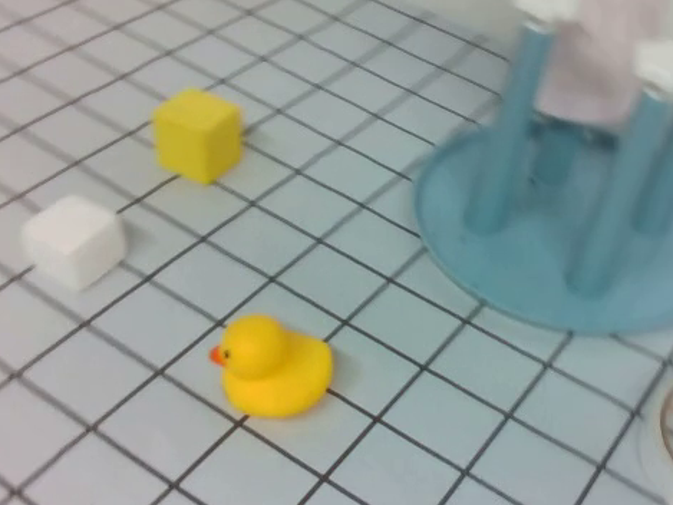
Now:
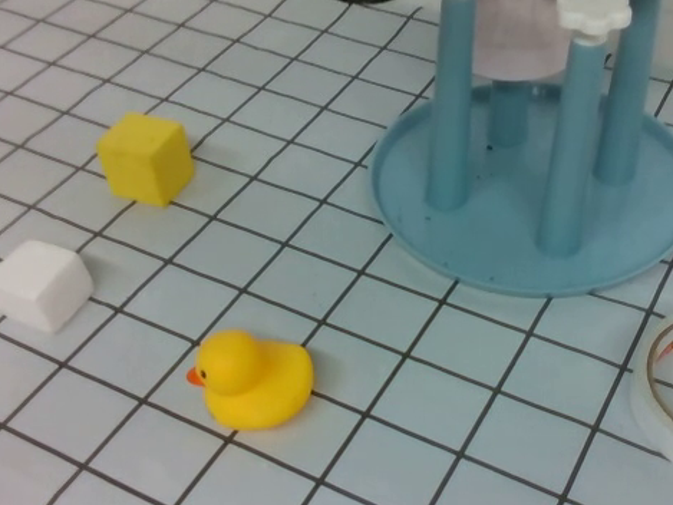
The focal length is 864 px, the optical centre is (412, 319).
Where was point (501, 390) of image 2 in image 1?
[513, 416]
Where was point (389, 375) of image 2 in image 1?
[405, 384]
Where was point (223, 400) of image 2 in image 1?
[239, 384]
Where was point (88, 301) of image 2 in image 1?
[118, 266]
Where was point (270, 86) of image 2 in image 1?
[328, 87]
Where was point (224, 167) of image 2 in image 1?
[271, 156]
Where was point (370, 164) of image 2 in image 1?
[415, 177]
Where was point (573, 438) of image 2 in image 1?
[578, 473]
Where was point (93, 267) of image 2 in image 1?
[129, 232]
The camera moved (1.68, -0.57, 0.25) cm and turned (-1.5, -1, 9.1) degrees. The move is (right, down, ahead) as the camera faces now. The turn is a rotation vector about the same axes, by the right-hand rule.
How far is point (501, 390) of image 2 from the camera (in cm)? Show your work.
Same point in image 1: (513, 416)
Lens distortion: small
Corrected for the turn = (513, 416) rotated by (1.5, 1, -9.1) degrees = (540, 375)
Parallax in x = 540 - 501 = 39 px
Pixels from centre = 540 - 412 = 128 px
Depth = (focal length * move right - pixels from centre * move ahead) / parallax = (864 * 1.68 - 128 * 0.25) / 39 = (1451.52 - 32) / 39 = 1419.52 / 39 = 36.4 cm
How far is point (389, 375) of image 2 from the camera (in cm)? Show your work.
Same point in image 1: (405, 384)
Lens distortion: small
Corrected for the turn = (405, 384) rotated by (1.5, 1, -9.1) degrees = (429, 360)
Parallax in x = 429 - 389 = 40 px
Pixels from centre = 429 - 412 = 17 px
Depth = (focal length * move right - pixels from centre * move ahead) / parallax = (864 * 1.68 - 17 * 0.25) / 40 = (1451.52 - 4.25) / 40 = 1447.27 / 40 = 36.2 cm
